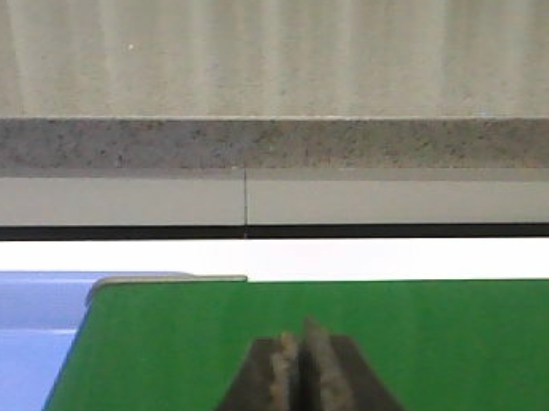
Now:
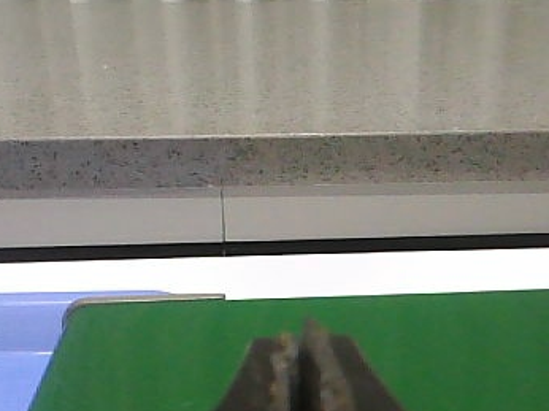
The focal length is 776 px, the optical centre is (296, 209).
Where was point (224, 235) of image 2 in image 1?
[246, 218]
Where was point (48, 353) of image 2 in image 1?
[72, 331]
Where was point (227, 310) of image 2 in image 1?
[248, 292]
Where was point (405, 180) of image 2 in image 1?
[428, 166]
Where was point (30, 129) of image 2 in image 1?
[56, 108]
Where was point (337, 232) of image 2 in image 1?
[358, 217]
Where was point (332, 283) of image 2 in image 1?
[353, 267]
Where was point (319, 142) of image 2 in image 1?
[343, 126]
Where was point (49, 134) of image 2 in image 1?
[75, 113]
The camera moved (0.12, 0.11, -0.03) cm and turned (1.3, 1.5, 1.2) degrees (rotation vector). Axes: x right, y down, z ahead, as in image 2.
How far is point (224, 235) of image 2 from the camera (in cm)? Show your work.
In image 1: (246, 218)
Lens distortion: small
With the camera's turn undone = (246, 218) rotated by (-1.3, -1.5, -1.2) degrees = (226, 237)
Shift in x = 226 - 224 = 2 px, too small to triangulate
Estimated depth: about 58.9 cm
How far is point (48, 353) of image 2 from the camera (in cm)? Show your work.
In image 1: (72, 331)
Lens distortion: small
With the camera's turn undone = (72, 331) rotated by (-1.3, -1.5, -1.2) degrees = (52, 355)
Shift in x = 52 - 48 = 4 px, too small to triangulate
Estimated depth: about 46.6 cm
